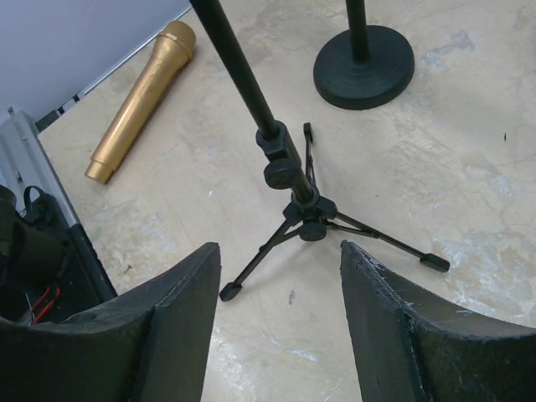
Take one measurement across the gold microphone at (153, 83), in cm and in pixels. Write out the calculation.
Physical size ~ 22.9 cm
Endpoints: (100, 182), (186, 24)
Size in the image = sqrt((186 - 100)**2 + (182 - 24)**2) = 180 px
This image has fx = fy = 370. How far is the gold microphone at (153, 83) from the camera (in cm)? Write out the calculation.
Depth = focal length * physical size / size in the image = 370 * 22.9 / 180 = 47.1 cm
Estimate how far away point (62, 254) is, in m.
0.398
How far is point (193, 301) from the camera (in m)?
0.103
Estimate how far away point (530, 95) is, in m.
0.341
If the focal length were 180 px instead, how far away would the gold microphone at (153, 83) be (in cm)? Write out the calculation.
Depth = focal length * physical size / size in the image = 180 * 22.9 / 180 = 22.9 cm
